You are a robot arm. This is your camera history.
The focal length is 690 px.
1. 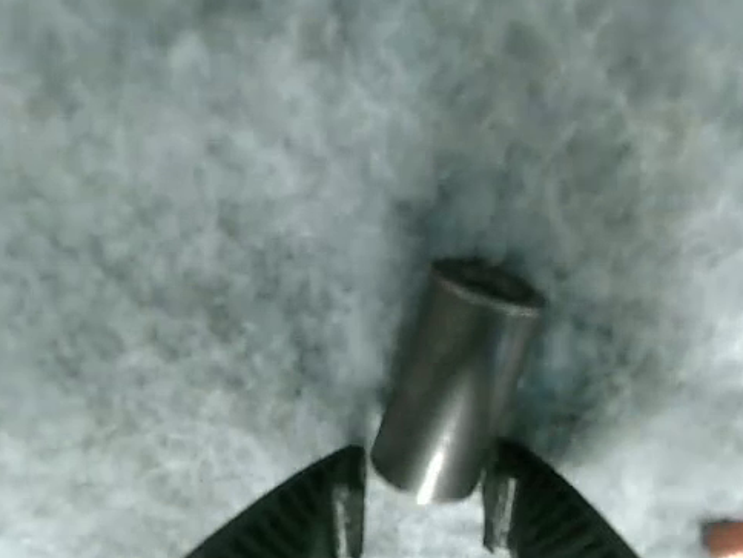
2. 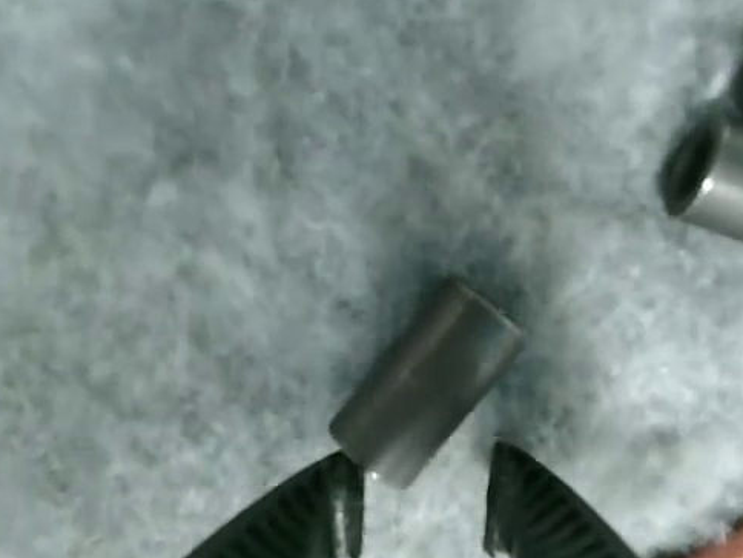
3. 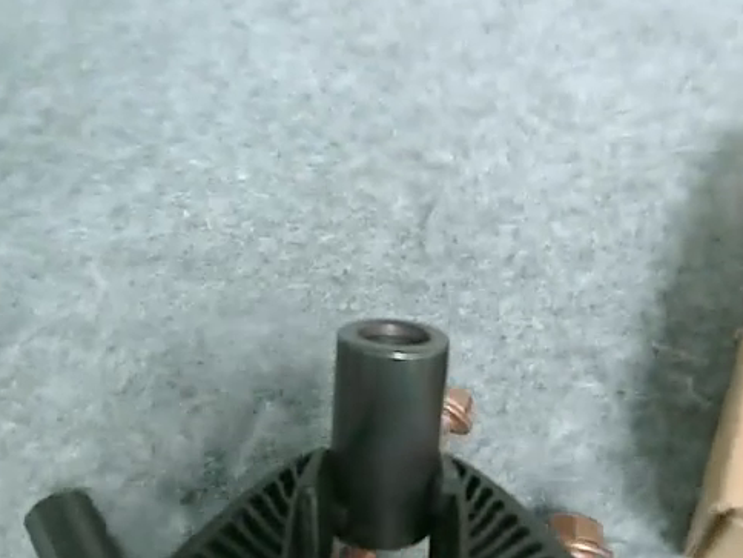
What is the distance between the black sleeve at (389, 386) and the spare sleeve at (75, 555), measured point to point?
124 mm
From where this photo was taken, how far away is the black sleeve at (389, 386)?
113 mm
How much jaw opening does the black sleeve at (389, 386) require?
19 mm
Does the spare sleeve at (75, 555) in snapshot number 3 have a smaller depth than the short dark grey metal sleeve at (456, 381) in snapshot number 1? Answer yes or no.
no
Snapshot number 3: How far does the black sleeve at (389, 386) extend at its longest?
41 mm
